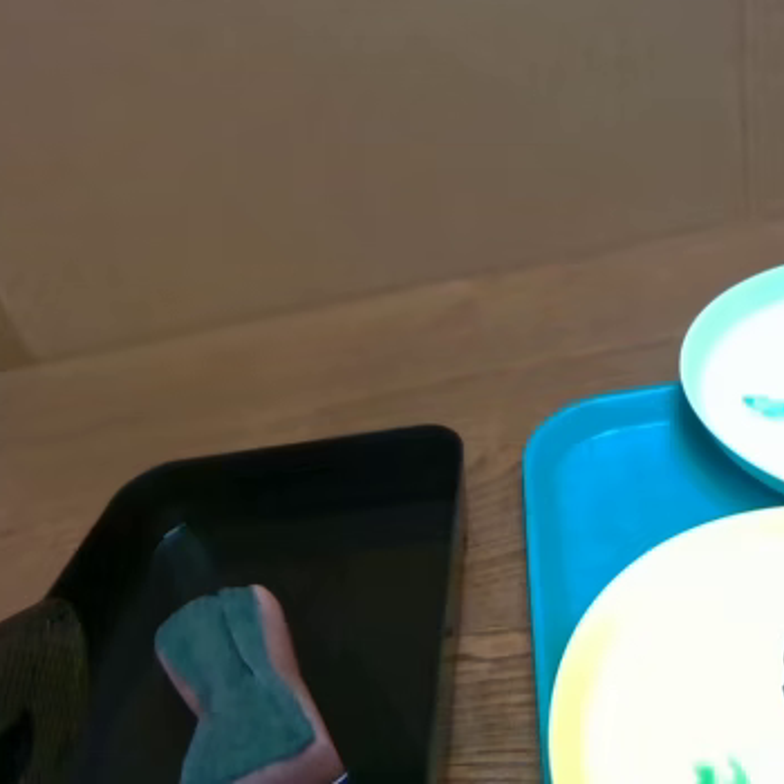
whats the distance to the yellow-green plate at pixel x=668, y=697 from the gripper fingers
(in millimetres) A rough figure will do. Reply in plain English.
Distance from the claw tips to the yellow-green plate is estimated at 186 millimetres.
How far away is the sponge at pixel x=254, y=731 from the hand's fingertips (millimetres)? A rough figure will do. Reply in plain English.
The distance separating the sponge at pixel x=254, y=731 from the fingertips is 186 millimetres.
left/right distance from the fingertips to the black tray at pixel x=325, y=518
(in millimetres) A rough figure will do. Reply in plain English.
The left-right offset of the black tray with respect to the end effector is 60 millimetres to the left.
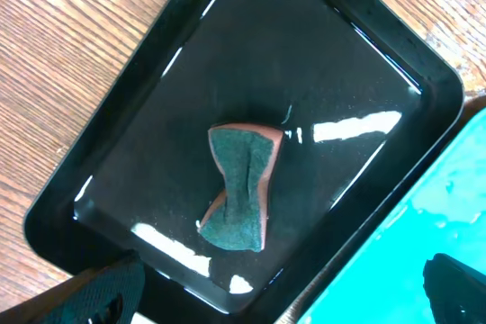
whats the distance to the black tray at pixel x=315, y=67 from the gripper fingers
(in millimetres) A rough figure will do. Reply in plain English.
Distance from the claw tips to the black tray is estimated at 164 millimetres.
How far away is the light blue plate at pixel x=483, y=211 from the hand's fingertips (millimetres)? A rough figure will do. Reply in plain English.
The distance separating the light blue plate from the fingertips is 235 millimetres.
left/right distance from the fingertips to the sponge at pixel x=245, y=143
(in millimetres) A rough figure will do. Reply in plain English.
The left-right offset of the sponge with respect to the end effector is 27 millimetres to the left.
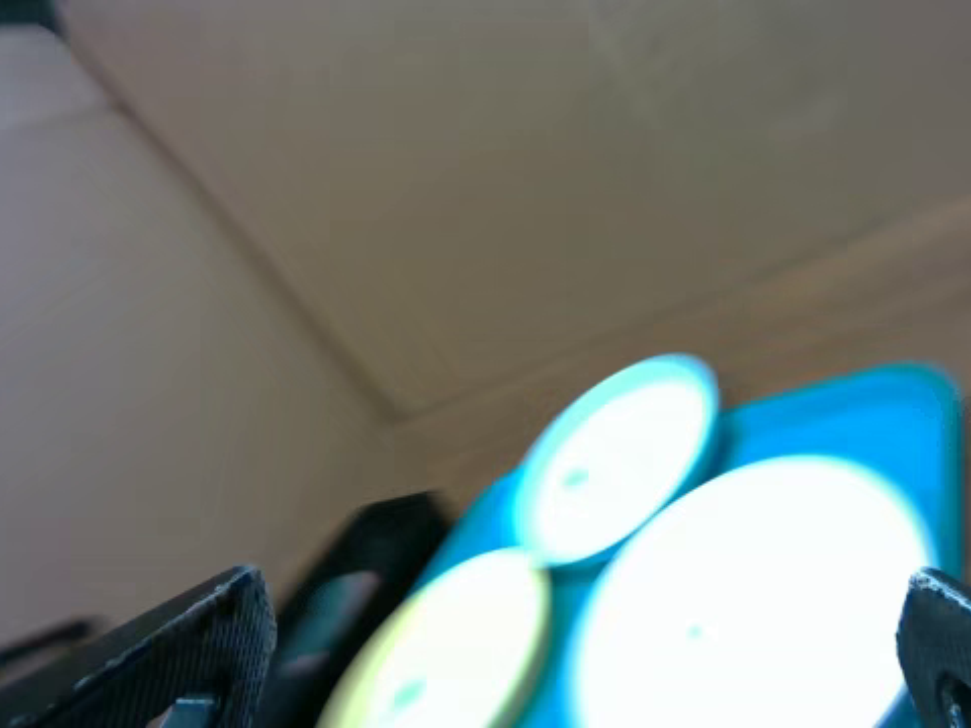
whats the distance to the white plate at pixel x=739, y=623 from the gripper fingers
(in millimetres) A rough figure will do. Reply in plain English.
Distance from the claw tips to the white plate at pixel x=739, y=623 is estimated at 256 millimetres.
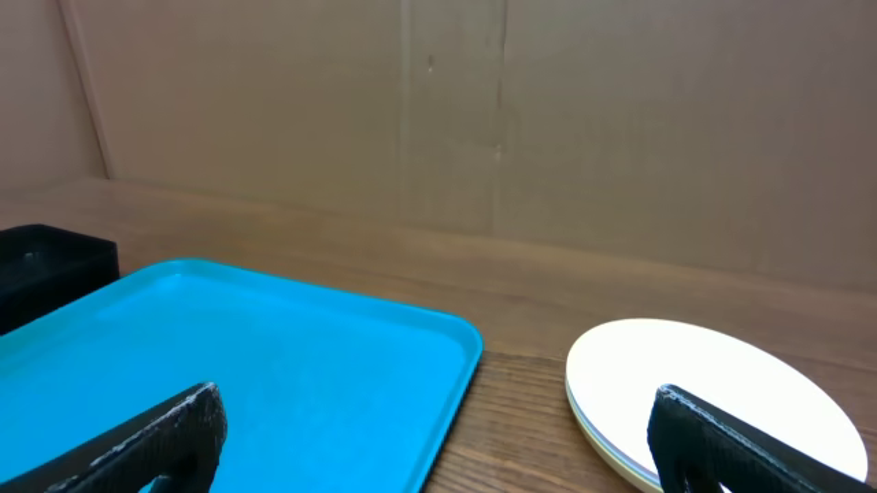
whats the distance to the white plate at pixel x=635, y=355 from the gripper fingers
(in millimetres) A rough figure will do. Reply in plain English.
Distance from the claw tips to the white plate is estimated at 347 millimetres.
